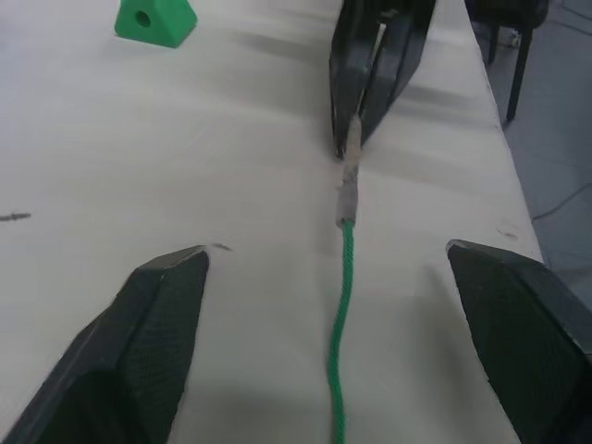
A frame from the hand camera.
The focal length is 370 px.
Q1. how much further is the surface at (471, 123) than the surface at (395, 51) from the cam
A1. 0.031 meters behind.

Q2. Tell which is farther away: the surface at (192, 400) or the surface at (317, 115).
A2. I'd go with the surface at (317, 115).

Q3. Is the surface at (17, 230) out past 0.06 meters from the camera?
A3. yes

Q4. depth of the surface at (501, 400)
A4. I'd say 0.075 meters.

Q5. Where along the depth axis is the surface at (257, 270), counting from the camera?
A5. 0.107 meters.

